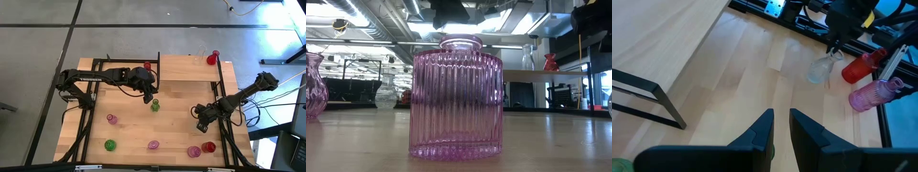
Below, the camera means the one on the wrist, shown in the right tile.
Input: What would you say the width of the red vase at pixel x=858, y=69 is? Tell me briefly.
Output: roughly 6 centimeters
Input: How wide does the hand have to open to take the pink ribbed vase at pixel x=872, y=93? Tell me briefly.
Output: Something like 6 centimeters.
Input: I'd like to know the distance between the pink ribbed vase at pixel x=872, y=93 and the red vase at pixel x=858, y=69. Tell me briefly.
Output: About 9 centimeters apart.
